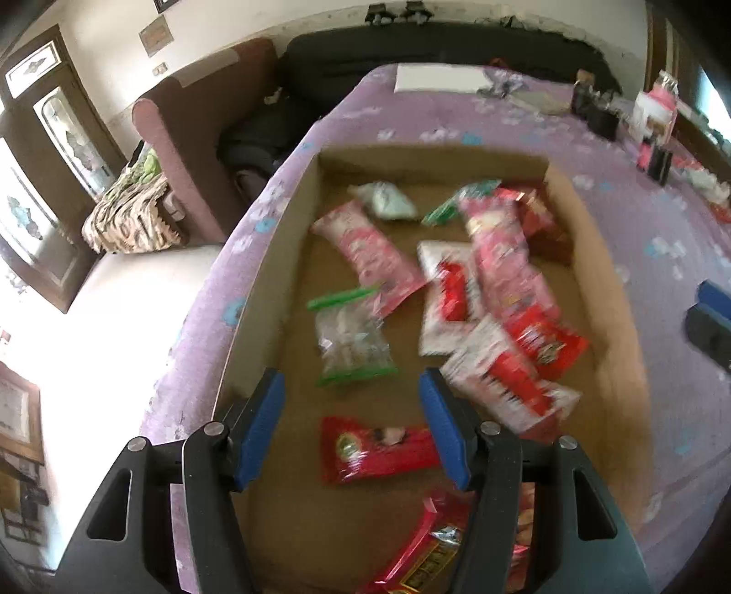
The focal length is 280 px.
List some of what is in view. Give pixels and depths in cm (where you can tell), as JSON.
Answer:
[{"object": "green-edged wrapper", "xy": [450, 204], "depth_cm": 18.0}, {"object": "pink-and-white packet", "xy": [370, 256], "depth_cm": 16.4}, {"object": "pale green pouch", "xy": [389, 199], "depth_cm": 19.0}, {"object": "red bar-shaped packet", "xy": [379, 450], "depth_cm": 10.7}, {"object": "dark red bag", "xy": [546, 224], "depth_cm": 15.1}, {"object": "shiny red-and-gold wrapper", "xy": [434, 548]}]

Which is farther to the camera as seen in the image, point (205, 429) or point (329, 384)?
point (329, 384)

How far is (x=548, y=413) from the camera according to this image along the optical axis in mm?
101

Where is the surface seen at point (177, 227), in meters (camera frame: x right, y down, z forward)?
(-0.932, -0.385, 1.263)

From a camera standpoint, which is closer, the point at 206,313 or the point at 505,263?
the point at 505,263

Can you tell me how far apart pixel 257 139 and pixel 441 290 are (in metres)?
1.176

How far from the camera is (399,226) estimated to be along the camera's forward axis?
0.190 metres

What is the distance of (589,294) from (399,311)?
5.03 inches

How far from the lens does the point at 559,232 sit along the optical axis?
0.152 m

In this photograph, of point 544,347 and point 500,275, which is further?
point 500,275

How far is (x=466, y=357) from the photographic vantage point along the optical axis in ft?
0.420

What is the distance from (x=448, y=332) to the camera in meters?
0.138

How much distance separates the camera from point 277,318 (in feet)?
0.528

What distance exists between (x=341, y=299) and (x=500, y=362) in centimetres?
9.0

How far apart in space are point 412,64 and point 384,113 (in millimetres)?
325

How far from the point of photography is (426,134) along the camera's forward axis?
268mm

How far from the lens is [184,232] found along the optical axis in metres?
1.309

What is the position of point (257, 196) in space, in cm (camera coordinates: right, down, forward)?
(-46.2, -50.5, 125.7)
